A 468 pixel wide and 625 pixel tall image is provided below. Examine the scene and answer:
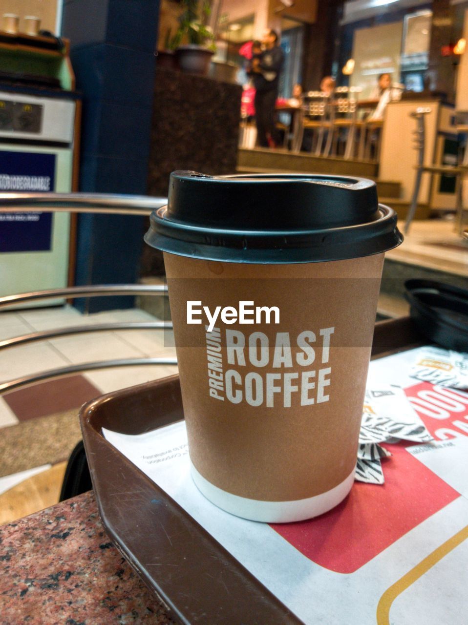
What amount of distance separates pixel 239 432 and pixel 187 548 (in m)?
0.08

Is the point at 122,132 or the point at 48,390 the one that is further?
the point at 122,132

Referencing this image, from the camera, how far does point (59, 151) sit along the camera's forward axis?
2.64m

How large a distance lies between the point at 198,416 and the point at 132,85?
8.63 feet

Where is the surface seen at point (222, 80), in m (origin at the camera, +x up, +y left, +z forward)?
(1.45, 0.07, 3.22)

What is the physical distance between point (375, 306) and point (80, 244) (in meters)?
2.62

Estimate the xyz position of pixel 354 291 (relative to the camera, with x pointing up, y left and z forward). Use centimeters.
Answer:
(1, -8, 33)

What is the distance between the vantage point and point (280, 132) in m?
8.99

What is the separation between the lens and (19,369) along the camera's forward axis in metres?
2.00

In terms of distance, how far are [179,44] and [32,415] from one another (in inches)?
103

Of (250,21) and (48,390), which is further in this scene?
(250,21)

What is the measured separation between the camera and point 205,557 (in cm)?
32

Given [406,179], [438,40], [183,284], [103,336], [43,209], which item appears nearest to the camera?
[183,284]

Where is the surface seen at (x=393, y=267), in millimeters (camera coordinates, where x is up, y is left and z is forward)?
(232, -821, 2639)

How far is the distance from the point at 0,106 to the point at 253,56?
4.75m

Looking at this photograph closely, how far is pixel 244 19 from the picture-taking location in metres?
11.0

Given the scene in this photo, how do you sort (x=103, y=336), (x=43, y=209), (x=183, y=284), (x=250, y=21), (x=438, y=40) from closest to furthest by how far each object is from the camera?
(x=183, y=284) < (x=43, y=209) < (x=103, y=336) < (x=438, y=40) < (x=250, y=21)

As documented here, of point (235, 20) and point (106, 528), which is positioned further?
point (235, 20)

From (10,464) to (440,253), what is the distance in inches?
99.0

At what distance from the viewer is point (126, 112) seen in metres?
2.66

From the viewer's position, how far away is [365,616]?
11.9 inches

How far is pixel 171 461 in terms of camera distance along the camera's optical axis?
454 mm

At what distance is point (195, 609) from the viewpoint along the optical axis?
284 mm
